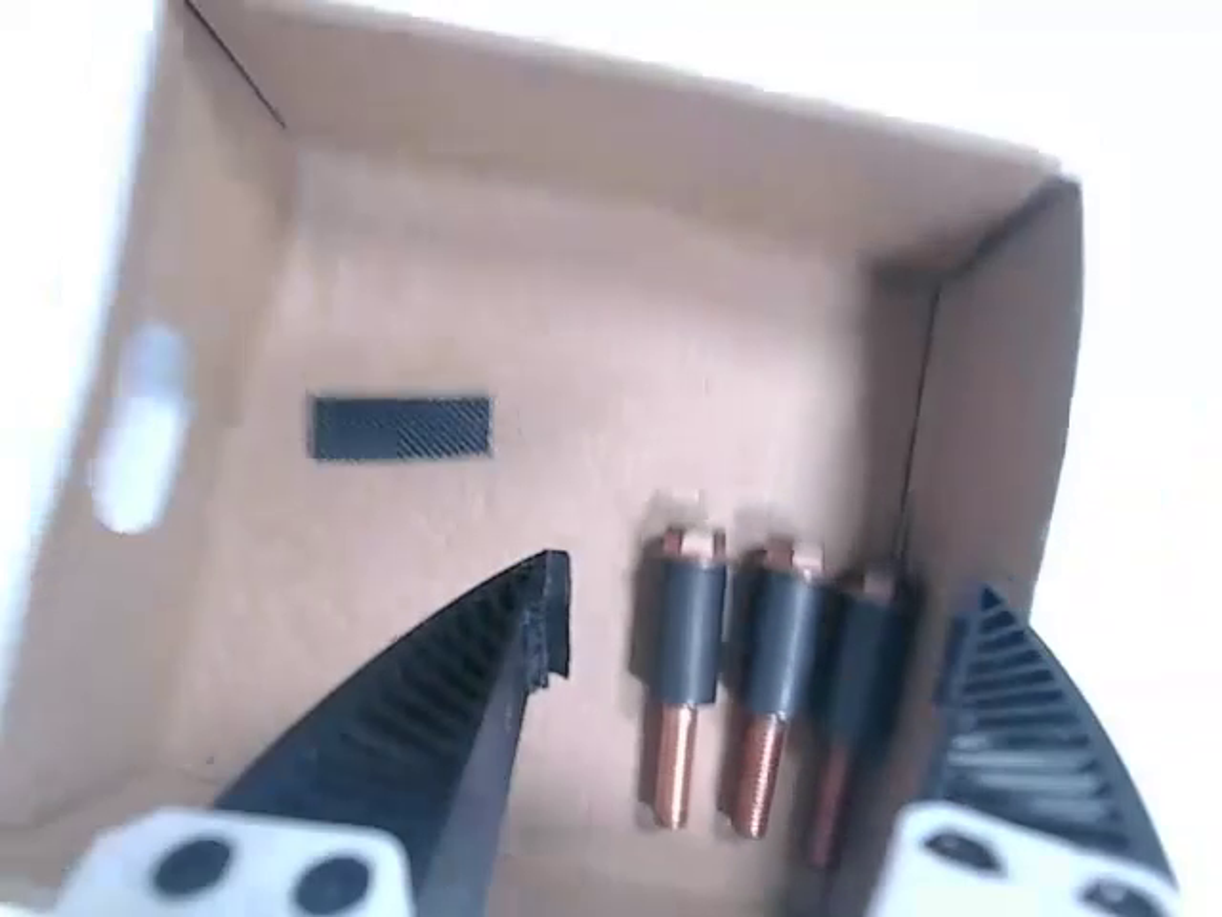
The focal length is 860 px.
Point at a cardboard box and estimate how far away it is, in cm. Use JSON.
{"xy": [575, 230], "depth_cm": 25.1}
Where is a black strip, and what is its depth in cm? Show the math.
Location: (401, 426)
Endpoints: (310, 429), (491, 427)
Apparent span = sqrt((491 - 310)^2 + (429 - 427)^2) = 181 px
Physical span ≈ 5.1 cm
Depth = focal length * physical span / apparent span = 860 * 5.1 / 181 = 24.2 cm
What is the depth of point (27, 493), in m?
0.178
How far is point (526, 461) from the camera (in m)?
0.244
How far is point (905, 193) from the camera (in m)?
0.211
